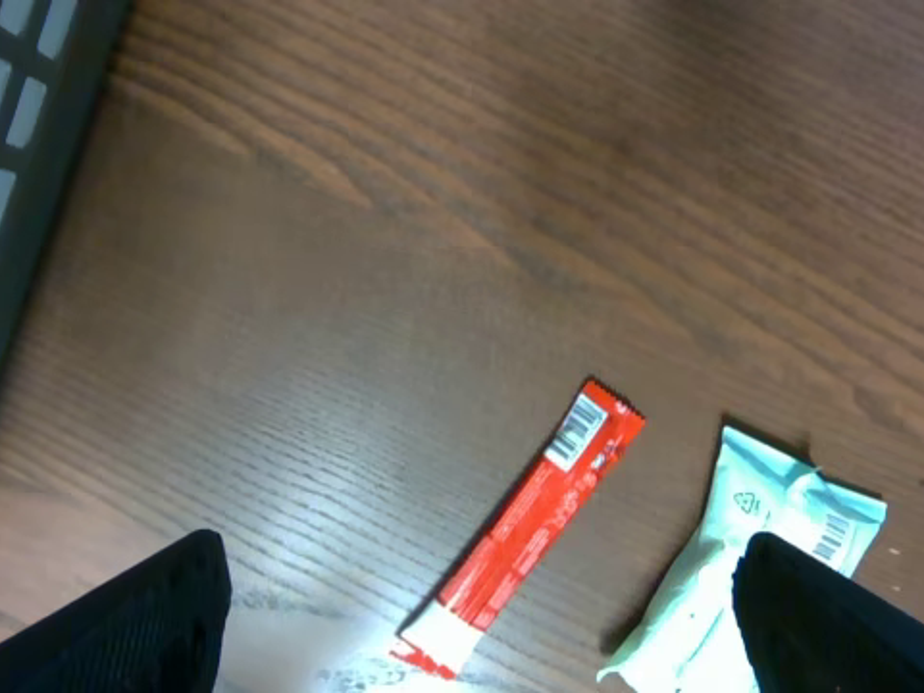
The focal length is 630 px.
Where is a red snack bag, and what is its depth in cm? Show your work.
Position in the image: (601, 424)
Opposite edges: (496, 518), (543, 553)
Apparent size = sqrt((543 - 496)^2 + (553 - 518)^2) = 59 px
Real size: about 2.7 cm
Depth = focal length * real size / apparent size = 630 * 2.7 / 59 = 28.8 cm
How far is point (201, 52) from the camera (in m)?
0.285
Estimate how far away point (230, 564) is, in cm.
29.5
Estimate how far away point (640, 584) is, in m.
0.294
